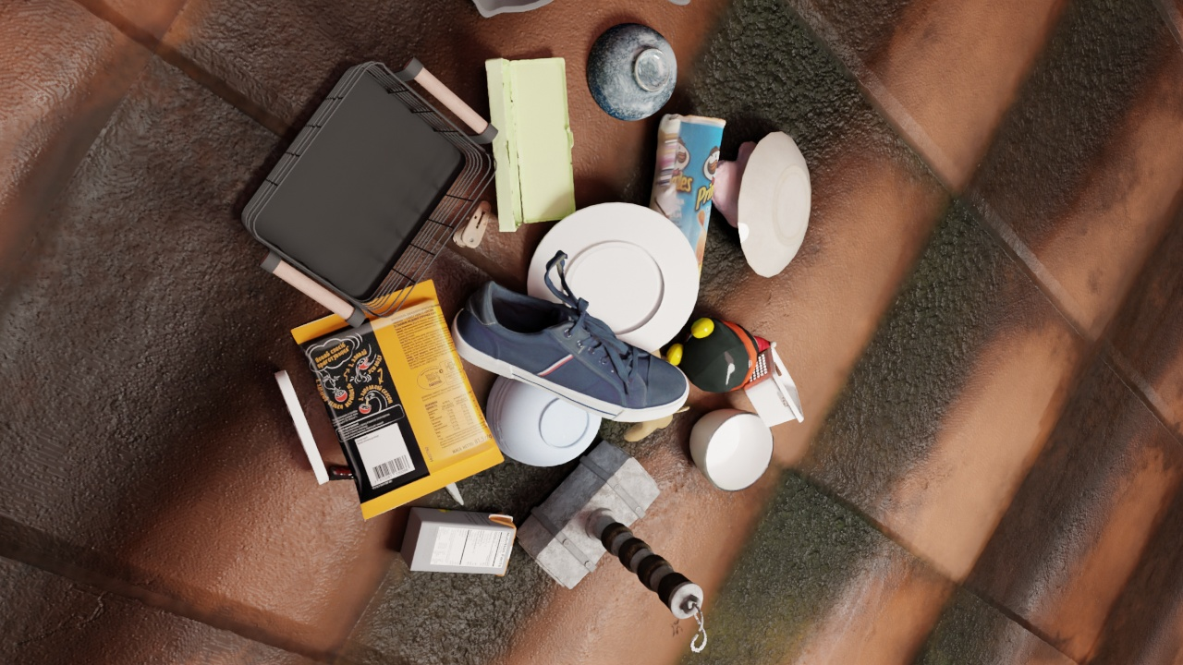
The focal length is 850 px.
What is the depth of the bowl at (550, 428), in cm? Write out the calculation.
Edges: (488, 396), (591, 444)
Physical span ~ 14.0 cm
Span in pixels = sqrt((591 - 488)**2 + (444 - 396)**2) = 114 px
Depth = focal length * physical span / span in pixels = 850 * 14.0 / 114 = 104.4 cm
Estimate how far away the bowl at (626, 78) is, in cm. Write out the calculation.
Edges: (631, 23), (631, 121)
Physical span ~ 11.6 cm
Span in pixels = 121 - 23 = 98 px
Depth = focal length * physical span / span in pixels = 850 * 11.6 / 98 = 100.6 cm
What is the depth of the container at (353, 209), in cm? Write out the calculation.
Edges: (447, 89), (296, 288)
Physical span ~ 25.3 cm
Span in pixels = sqrt((447 - 296)**2 + (288 - 89)**2) = 250 px
Depth = focal length * physical span / span in pixels = 850 * 25.3 / 250 = 86.0 cm
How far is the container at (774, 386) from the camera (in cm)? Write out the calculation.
Edges: (767, 349), (802, 422)
Physical span ~ 11.0 cm
Span in pixels = sqrt((802 - 767)**2 + (422 - 349)**2) = 81 px
Depth = focal length * physical span / span in pixels = 850 * 11.0 / 81 = 115.4 cm
